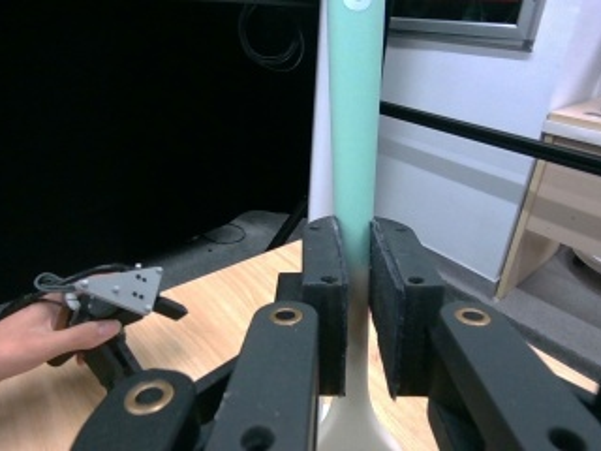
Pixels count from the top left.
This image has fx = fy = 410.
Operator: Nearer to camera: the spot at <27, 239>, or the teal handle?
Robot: the teal handle
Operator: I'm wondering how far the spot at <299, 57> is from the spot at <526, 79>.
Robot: approximately 0.88m
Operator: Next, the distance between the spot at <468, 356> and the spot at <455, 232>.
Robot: approximately 1.74m
